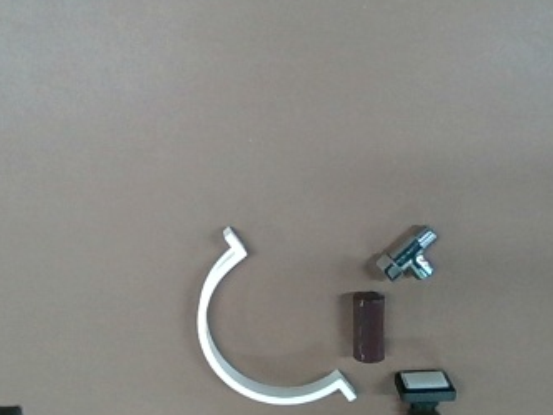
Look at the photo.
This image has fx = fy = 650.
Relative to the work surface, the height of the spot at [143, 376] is 0.0 cm.
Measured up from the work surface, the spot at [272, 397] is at 2.0 cm.
